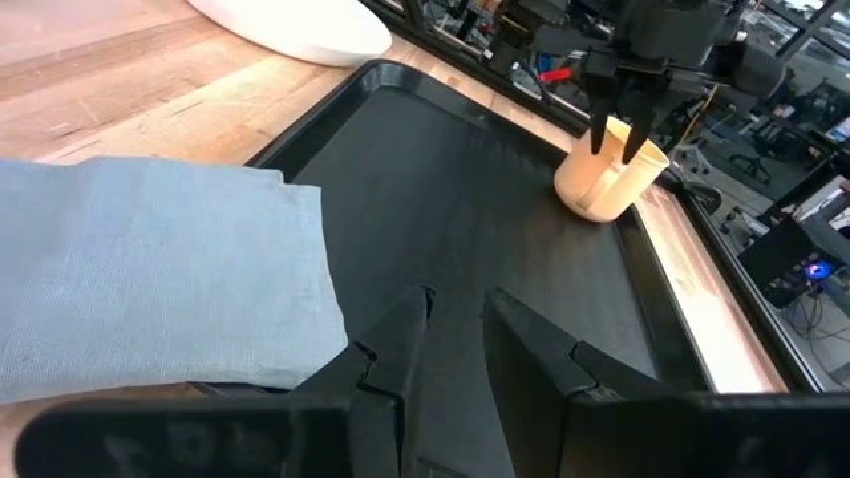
Relative to the gripper, the grey cloth napkin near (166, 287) is on the left.
To be level with the large black rectangular tray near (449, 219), the gripper must still advance 9.2 inches.
Along the tool axis, the grey cloth napkin sits beyond the tool tip by 2.7 inches.
